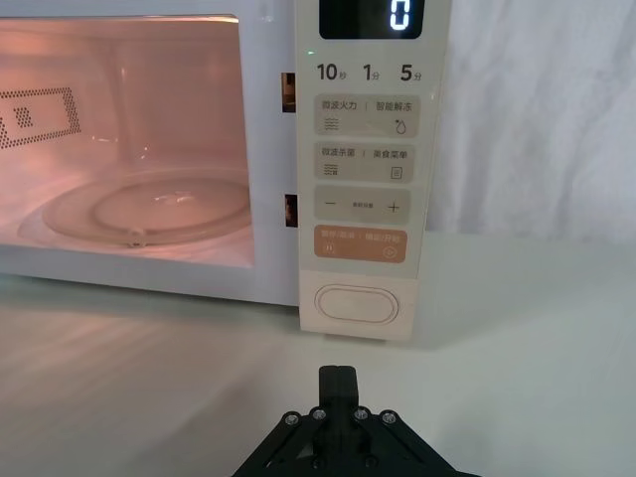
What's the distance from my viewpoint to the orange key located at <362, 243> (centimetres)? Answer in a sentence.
In this image, the depth of the orange key located at <362, 243> is roughly 24.9 cm.

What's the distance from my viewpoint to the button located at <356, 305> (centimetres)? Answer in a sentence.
In this image, the depth of the button located at <356, 305> is roughly 27.0 cm.

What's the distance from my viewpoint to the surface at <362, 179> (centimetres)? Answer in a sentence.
In this image, the depth of the surface at <362, 179> is roughly 23.1 cm.

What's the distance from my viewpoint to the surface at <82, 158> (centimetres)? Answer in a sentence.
In this image, the depth of the surface at <82, 158> is roughly 49.8 cm.

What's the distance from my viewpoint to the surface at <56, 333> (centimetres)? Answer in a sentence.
In this image, the depth of the surface at <56, 333> is roughly 30.1 cm.

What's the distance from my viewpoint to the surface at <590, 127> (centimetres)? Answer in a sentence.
In this image, the depth of the surface at <590, 127> is roughly 47.9 cm.

